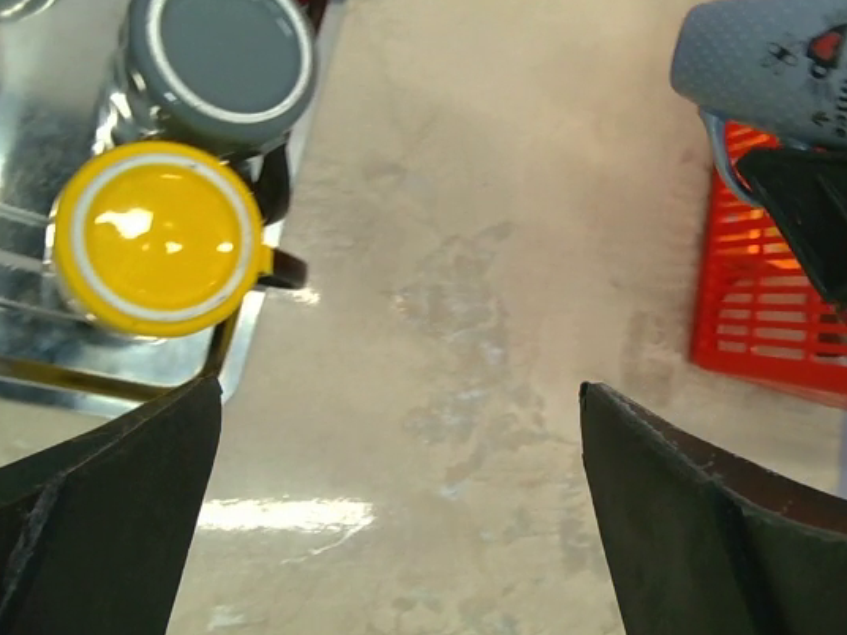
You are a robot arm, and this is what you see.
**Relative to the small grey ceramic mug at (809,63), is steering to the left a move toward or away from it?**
Away from

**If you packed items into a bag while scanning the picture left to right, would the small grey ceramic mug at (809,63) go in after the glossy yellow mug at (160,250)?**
Yes

